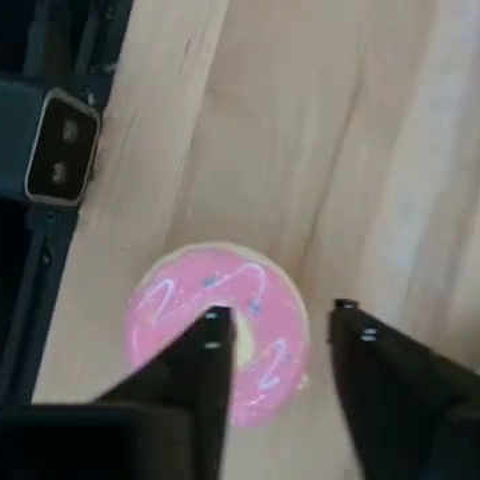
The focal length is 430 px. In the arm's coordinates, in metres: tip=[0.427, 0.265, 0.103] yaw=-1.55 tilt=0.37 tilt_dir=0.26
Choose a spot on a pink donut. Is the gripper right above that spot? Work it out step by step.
Pink donut: at (267, 316)
Going straight down, the gripper lands at: (279, 287)
Gap right in the image: about -0.004 m
Gap up in the image: about -0.012 m
Image right, in the arm's axes = (cos(yaw), sin(yaw)) = (cos(-1.55), sin(-1.55)) = (0.021, -1.000)
Image up, in the arm's axes = (-sin(yaw), cos(yaw)) = (1.000, 0.021)
Move = gap right * image right + gap up * image up = -0.004 * (0.021, -1.000) + (-0.012) * (1.000, 0.021) = (-0.012, 0.004) m
New position = tip + move = (0.427, 0.265) + (-0.012, 0.004) = (0.415, 0.269) m
Distance to move = sqrt((-0.012)^2 + 0.004^2) = 0.013 m
Lined up (within 0.02 m)? 0.013 < 0.02, so yes
